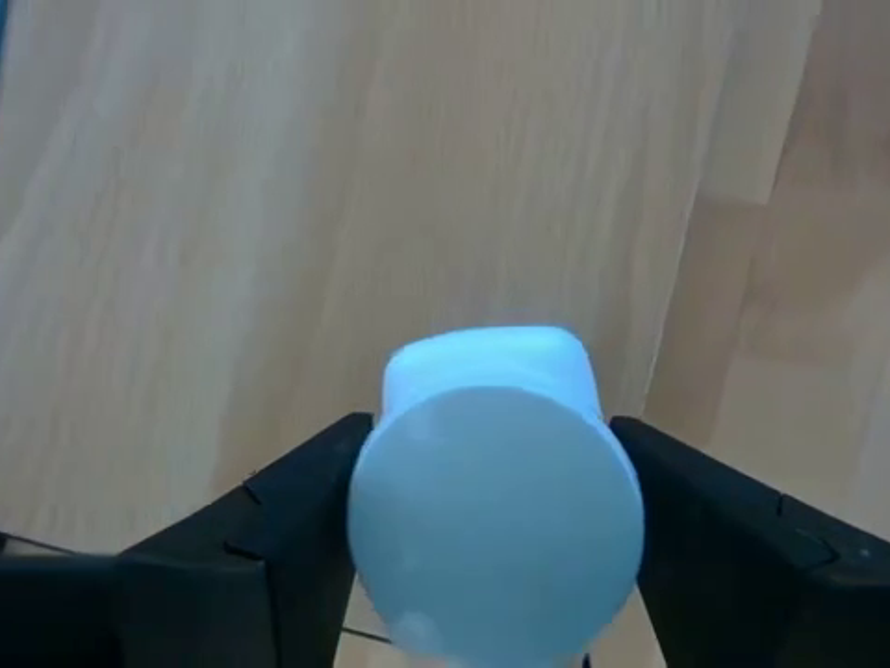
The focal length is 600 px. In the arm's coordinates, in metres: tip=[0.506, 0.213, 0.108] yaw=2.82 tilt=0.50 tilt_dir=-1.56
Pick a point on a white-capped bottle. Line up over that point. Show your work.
White-capped bottle: pixel (494, 487)
Spot straight below the gripper: (493, 444)
Gap right in the image ≈ 0.002 m
Gap up in the image ≈ -0.003 m
Image right, in the arm's axes = (cos(yaw), sin(yaw)) = (cos(2.82), sin(2.82)) = (-0.949, 0.316)
Image up, in the arm's axes = (-sin(yaw), cos(yaw)) = (-0.316, -0.949)
Move = gap right × image right + gap up × image up = 0.002 × (-0.949, 0.316) + (-0.003) × (-0.316, -0.949) = (-0.001, 0.003) m
Goal = tip + move = (0.506, 0.213) + (-0.001, 0.003) = (0.505, 0.216) m
Distance to move = √((-0.001)² + 0.003²) = 0.003 m
Already lined up (within 0.02 m)? 0.003 < 0.02, so yes
